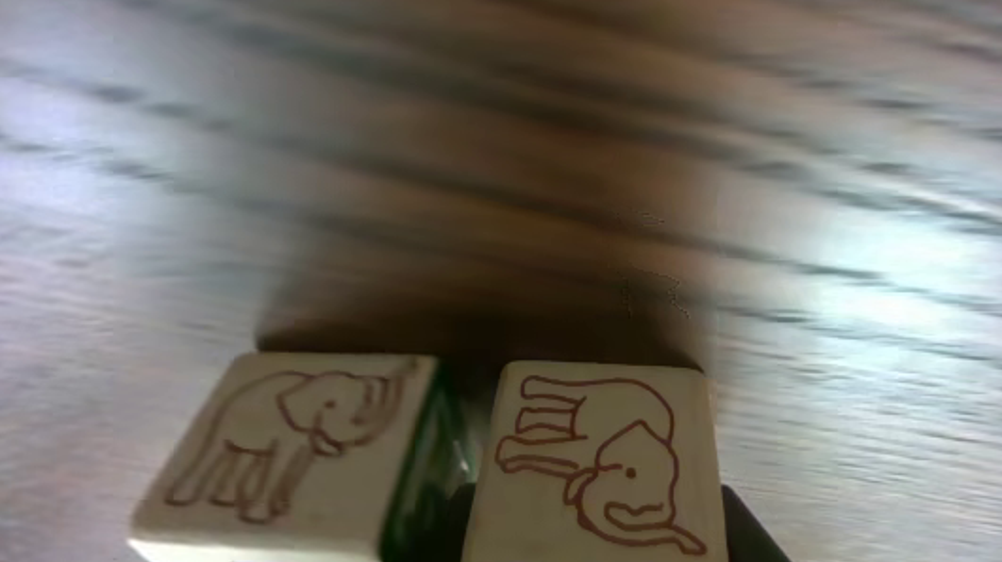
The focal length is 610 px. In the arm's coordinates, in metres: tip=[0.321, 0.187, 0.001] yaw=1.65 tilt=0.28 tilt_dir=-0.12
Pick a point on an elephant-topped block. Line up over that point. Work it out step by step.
Elephant-topped block: at (593, 553)
Going straight down, the gripper lands at: (594, 453)
Gap right in the picture ≈ 0.001 m
Gap up in the picture ≈ 0.026 m, ignoring height (the point only appears below the landing spot because of the viewpoint)
Picture right, in the arm's axes = (cos(yaw), sin(yaw)) = (cos(1.65), sin(1.65)) = (-0.079, 0.997)
Picture up, in the arm's axes = (-sin(yaw), cos(yaw)) = (-0.997, -0.079)
Move = gap right × picture right + gap up × picture up = 0.001 × (-0.079, 0.997) + 0.026 × (-0.997, -0.079) = (-0.026, -0.001) m
New position = tip + move = (0.321, 0.187) + (-0.026, -0.001) = (0.295, 0.186) m
Distance to move = √((-0.026)² + (-0.001)²) = 0.026 m
Lined up before the move (within 0.02 m)? 0.026 ≥ 0.02, so no
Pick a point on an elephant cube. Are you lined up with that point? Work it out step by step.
Elephant cube: at (317, 468)
Going straight down, the gripper lands at: (594, 453)
Gap right in the picture ≈ -0.032 m
Gap up in the picture ≈ 0.024 m, ignoring height (the point only appears below the landing spot because of the viewpoint)
Picture right, in the arm's axes = (cos(yaw), sin(yaw)) = (cos(1.65), sin(1.65)) = (-0.079, 0.997)
Picture up, in the arm's axes = (-sin(yaw), cos(yaw)) = (-0.997, -0.079)
Move = gap right × picture right + gap up × picture up = -0.032 × (-0.079, 0.997) + 0.024 × (-0.997, -0.079) = (-0.021, -0.034) m
New position = tip + move = (0.321, 0.187) + (-0.021, -0.034) = (0.300, 0.153) m
Distance to move = √((-0.021)² + (-0.034)²) = 0.040 m
Lined up (within 0.02 m)? 0.040 ≥ 0.02, so no
